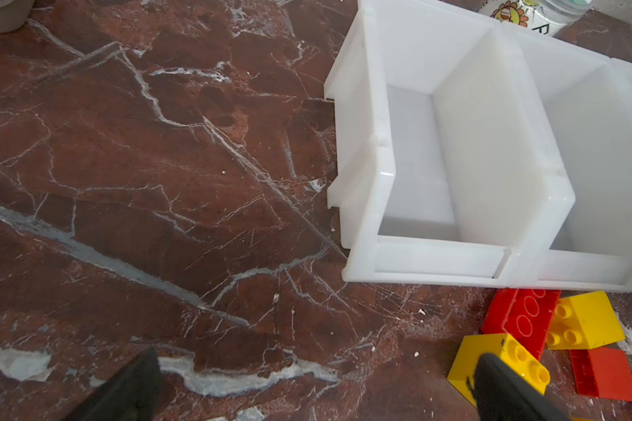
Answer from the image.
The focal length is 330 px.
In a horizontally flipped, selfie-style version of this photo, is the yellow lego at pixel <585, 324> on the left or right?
Left.
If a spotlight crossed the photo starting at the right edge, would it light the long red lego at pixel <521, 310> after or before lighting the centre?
Before.
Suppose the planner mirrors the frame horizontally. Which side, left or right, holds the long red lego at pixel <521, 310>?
Left.
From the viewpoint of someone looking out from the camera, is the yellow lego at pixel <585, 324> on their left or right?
Right.
